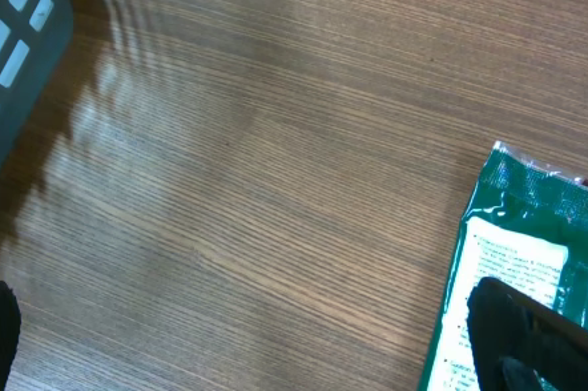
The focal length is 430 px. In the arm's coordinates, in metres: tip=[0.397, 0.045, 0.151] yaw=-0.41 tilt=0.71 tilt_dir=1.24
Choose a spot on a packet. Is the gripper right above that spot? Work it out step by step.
Packet: at (560, 236)
Going straight down, the gripper lands at: (261, 279)
Gap right in the image ≈ 0.165 m
Gap up in the image ≈ 0.025 m
Image right, in the arm's axes = (cos(yaw), sin(yaw)) = (cos(-0.41), sin(-0.41)) = (0.917, -0.399)
Image up, in the arm's axes = (-sin(yaw), cos(yaw)) = (0.399, 0.917)
Move = gap right × image right + gap up × image up = 0.165 × (0.917, -0.399) + 0.025 × (0.399, 0.917) = (0.161, -0.043) m
Target = tip + move = (0.397, 0.045) + (0.161, -0.043) = (0.558, 0.002) m
Distance to move = √(0.161² + (-0.043)²) = 0.167 m
Lined up (within 0.02 m)? 0.167 ≥ 0.02, so no
